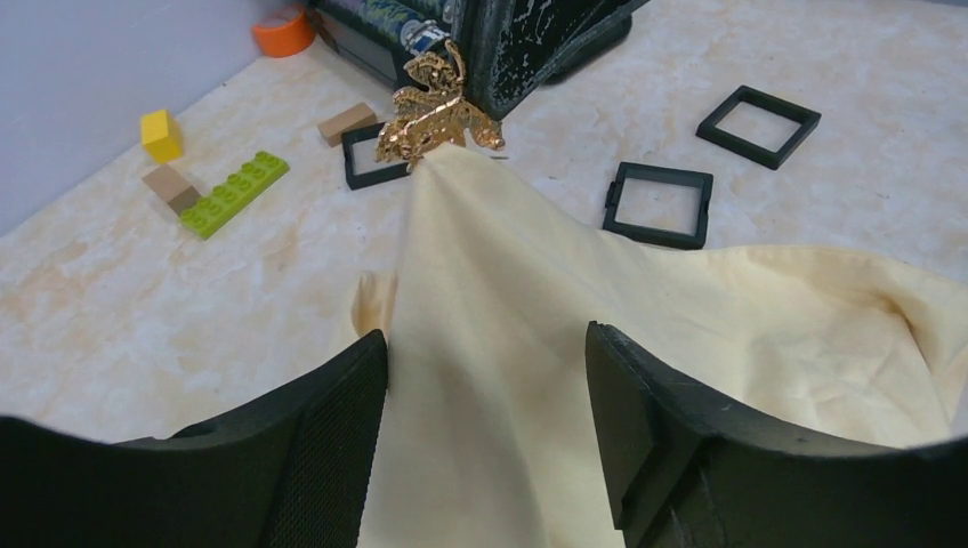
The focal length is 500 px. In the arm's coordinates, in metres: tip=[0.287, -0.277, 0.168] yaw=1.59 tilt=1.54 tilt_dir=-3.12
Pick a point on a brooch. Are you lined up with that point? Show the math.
Brooch: at (440, 114)
Where the gripper would land if lowered straight down: (492, 338)
Error right in the image ≈ -0.003 m
Error up in the image ≈ 0.029 m
Image right, in the arm's axes = (cos(yaw), sin(yaw)) = (cos(1.59), sin(1.59)) = (-0.019, 1.000)
Image up, in the arm's axes = (-sin(yaw), cos(yaw)) = (-1.000, -0.019)
Move = error right * image right + error up * image up = -0.003 * (-0.019, 1.000) + 0.029 * (-1.000, -0.019) = (-0.029, -0.004) m
Goal = tip + move = (0.287, -0.277) + (-0.029, -0.004) = (0.258, -0.281) m
Length of the move = sqrt((-0.029)^2 + (-0.004)^2) = 0.029 m
Lined up (within 0.02 m)? 0.029 >= 0.02, so no
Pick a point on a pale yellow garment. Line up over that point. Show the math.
Pale yellow garment: at (503, 285)
Where the gripper would land if lowered straight down: (492, 338)
Error right in the image ≈ 0.007 m
Error up in the image ≈ 0.002 m
Image right, in the arm's axes = (cos(yaw), sin(yaw)) = (cos(1.59), sin(1.59)) = (-0.019, 1.000)
Image up, in the arm's axes = (-sin(yaw), cos(yaw)) = (-1.000, -0.019)
Move = error right * image right + error up * image up = 0.007 * (-0.019, 1.000) + 0.002 * (-1.000, -0.019) = (-0.002, 0.007) m
Goal = tip + move = (0.287, -0.277) + (-0.002, 0.007) = (0.285, -0.270) m
Length of the move = sqrt((-0.002)^2 + 0.007^2) = 0.007 m
Already lined up (within 0.02 m)? 0.007 < 0.02, so yes
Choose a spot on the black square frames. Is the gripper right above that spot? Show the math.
Black square frames: at (659, 202)
Where the gripper would land if lowered straight down: (492, 338)
Error right in the image ≈ 0.106 m
Error up in the image ≈ 0.194 m
Image right, in the arm's axes = (cos(yaw), sin(yaw)) = (cos(1.59), sin(1.59)) = (-0.019, 1.000)
Image up, in the arm's axes = (-sin(yaw), cos(yaw)) = (-1.000, -0.019)
Move = error right * image right + error up * image up = 0.106 * (-0.019, 1.000) + 0.194 * (-1.000, -0.019) = (-0.196, 0.102) m
Goal = tip + move = (0.287, -0.277) + (-0.196, 0.102) = (0.091, -0.175) m
Length of the move = sqrt((-0.196)^2 + 0.102^2) = 0.221 m
Lined up (within 0.02 m)? 0.221 >= 0.02, so no
